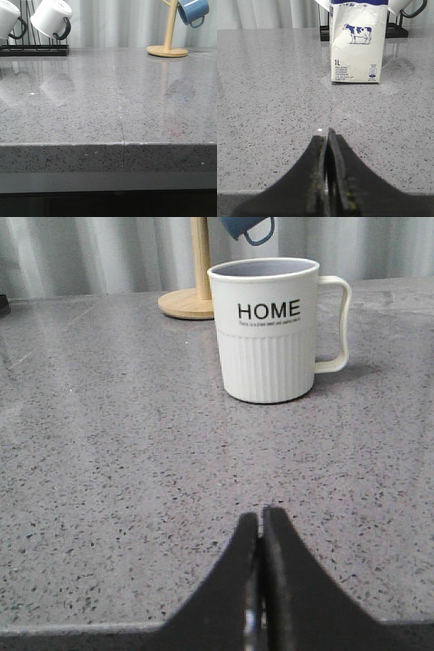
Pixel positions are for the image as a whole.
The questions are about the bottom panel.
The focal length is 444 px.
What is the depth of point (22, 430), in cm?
33.3
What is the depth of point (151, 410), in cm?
35.4
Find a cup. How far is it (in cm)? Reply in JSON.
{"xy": [270, 329], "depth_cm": 31.8}
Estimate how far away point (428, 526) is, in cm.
22.3
